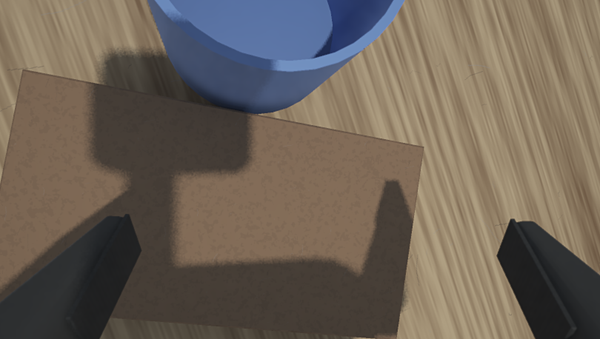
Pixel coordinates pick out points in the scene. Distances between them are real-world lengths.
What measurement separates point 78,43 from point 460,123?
0.620ft

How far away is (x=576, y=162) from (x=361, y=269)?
0.494 ft

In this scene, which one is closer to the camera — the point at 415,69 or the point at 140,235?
the point at 140,235

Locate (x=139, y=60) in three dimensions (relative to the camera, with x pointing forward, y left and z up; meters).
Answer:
(0.184, 0.072, 0.049)

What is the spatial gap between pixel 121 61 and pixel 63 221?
74 millimetres

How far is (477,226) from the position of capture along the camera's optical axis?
0.219 metres

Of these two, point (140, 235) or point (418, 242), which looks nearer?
point (140, 235)

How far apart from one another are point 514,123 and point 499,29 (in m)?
0.052

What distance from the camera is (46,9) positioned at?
0.177 m

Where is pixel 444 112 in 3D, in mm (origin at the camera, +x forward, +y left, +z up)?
(216, -76, 30)

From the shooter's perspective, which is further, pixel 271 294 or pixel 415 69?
pixel 415 69

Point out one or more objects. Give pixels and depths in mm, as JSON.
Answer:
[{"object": "box", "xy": [210, 209], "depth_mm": 166}]

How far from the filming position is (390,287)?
18.2 cm

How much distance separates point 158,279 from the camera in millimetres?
161

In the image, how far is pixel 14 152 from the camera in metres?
0.151

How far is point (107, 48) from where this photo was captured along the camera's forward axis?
0.182 metres

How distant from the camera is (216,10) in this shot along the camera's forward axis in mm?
188

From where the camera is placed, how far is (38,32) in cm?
17.6
